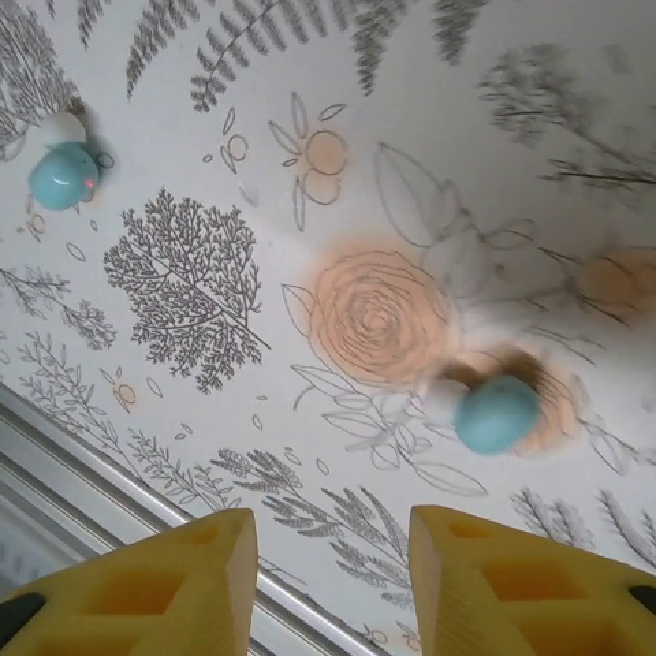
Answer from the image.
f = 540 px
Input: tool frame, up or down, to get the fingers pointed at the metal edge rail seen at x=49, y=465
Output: It's down in the gripper's frame.
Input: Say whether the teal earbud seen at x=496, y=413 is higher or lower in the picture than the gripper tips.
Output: The teal earbud seen at x=496, y=413 is higher in the picture.
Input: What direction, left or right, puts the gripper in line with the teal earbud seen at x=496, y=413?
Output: Looks like right.
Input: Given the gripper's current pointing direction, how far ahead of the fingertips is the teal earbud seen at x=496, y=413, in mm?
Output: Estimated 34 mm.
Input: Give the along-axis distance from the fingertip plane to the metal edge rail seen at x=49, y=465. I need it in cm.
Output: 11 cm from the fingertips.
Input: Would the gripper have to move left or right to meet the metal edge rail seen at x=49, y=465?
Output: Left for the metal edge rail seen at x=49, y=465.
